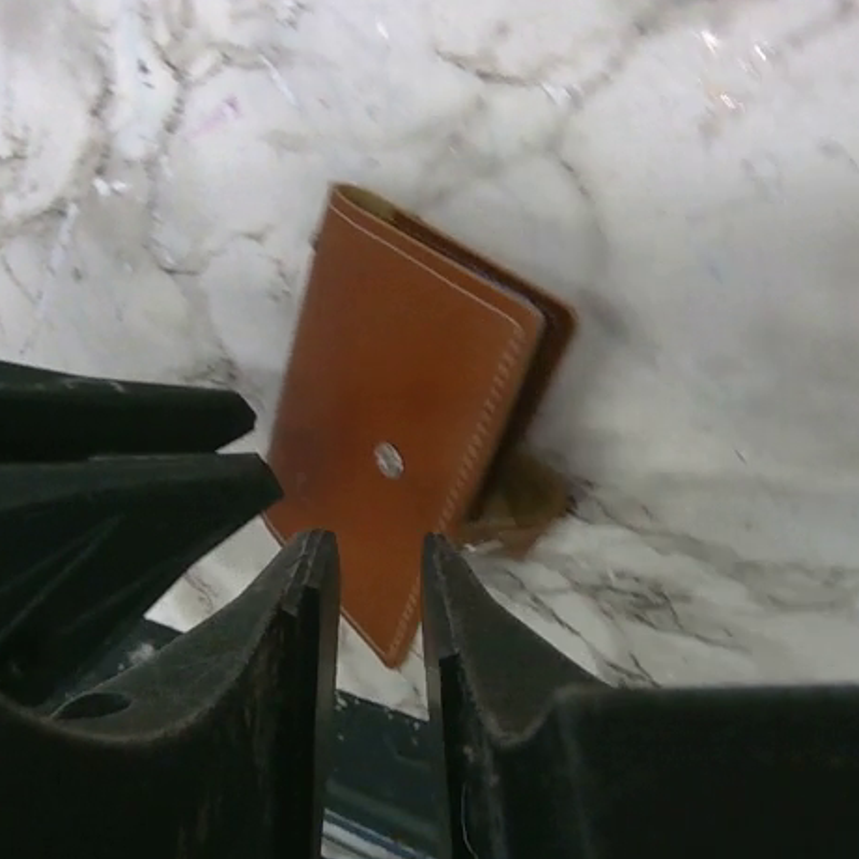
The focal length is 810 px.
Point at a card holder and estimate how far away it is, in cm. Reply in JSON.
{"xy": [432, 340], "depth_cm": 18.7}
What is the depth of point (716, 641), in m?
0.20
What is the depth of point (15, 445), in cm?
18.9
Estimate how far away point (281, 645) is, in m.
0.10
